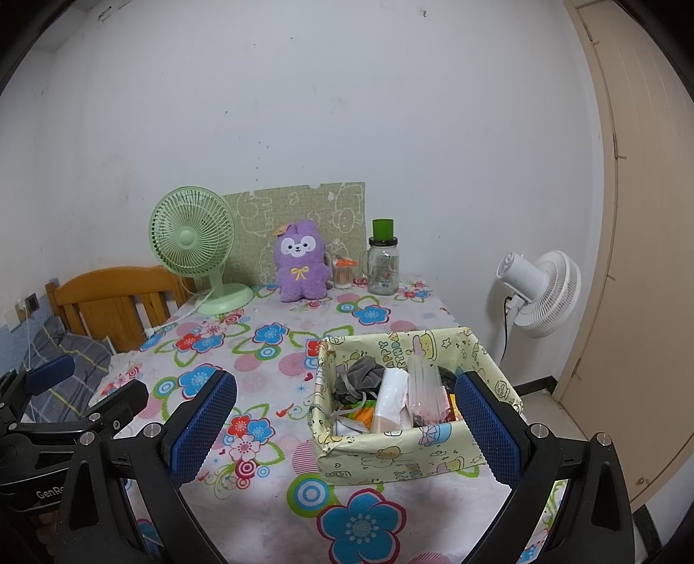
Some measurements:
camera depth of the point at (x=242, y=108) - 58.3 cm.
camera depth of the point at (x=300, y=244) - 67.5 cm.
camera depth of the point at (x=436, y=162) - 68.2 cm.
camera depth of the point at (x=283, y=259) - 66.8 cm.
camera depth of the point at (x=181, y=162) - 62.4 cm.
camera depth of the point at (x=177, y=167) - 62.8 cm.
